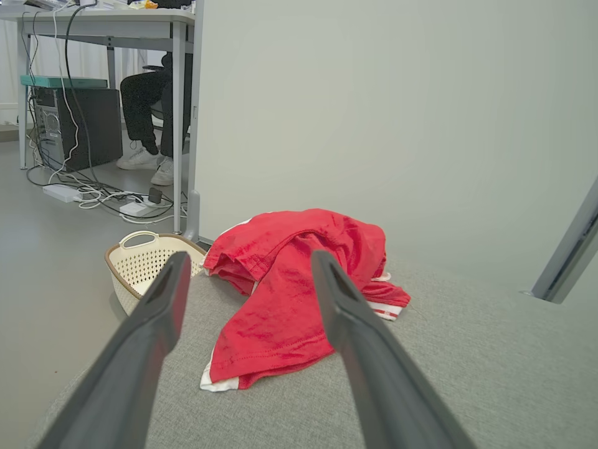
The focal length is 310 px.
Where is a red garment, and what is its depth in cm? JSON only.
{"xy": [273, 343], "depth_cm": 27.0}
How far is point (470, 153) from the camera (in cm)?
67.6
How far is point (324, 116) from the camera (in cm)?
79.0
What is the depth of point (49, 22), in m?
1.280
